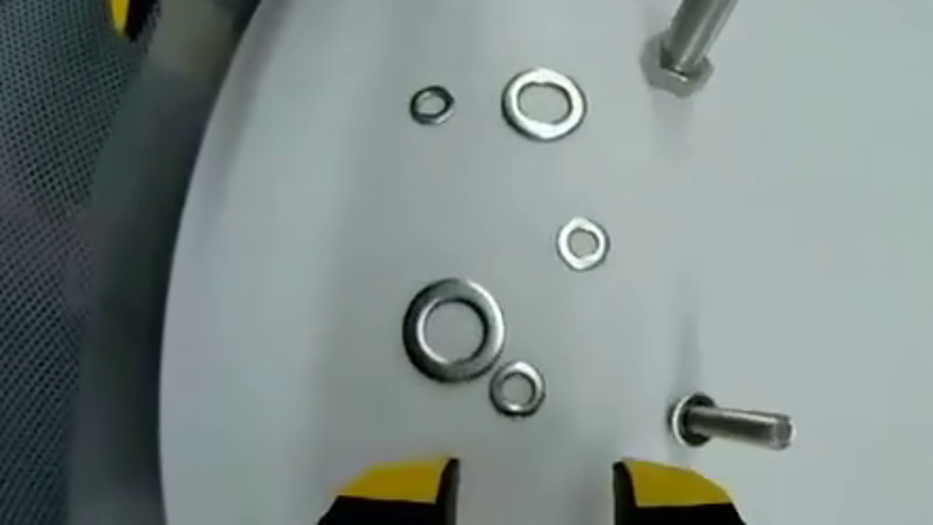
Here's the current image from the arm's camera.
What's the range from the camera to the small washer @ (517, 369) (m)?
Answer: Roughly 0.151 meters.
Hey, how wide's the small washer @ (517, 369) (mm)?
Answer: The small washer @ (517, 369): about 19 millimeters.
